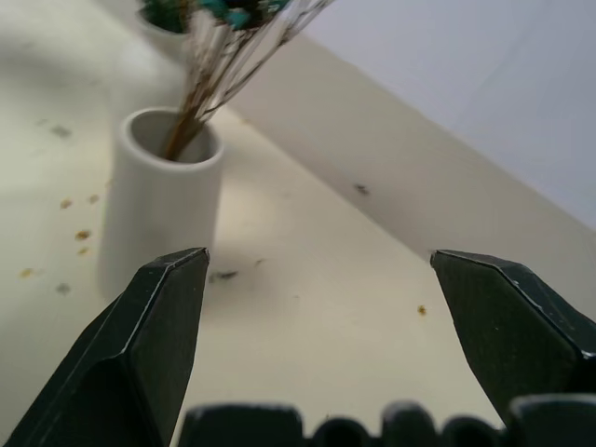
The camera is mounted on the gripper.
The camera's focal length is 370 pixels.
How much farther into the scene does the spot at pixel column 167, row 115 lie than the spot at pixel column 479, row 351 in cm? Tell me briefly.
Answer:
13.3 centimetres more distance.
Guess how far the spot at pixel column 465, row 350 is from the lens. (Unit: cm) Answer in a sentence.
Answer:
It's roughly 8.8 centimetres from the lens.
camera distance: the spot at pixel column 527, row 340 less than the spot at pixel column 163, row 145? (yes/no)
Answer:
Yes.
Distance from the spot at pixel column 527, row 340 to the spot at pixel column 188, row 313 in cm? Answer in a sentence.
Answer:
It comes to 6.9 centimetres.
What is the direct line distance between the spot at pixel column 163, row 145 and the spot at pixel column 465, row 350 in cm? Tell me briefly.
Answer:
Approximately 19.8 centimetres.
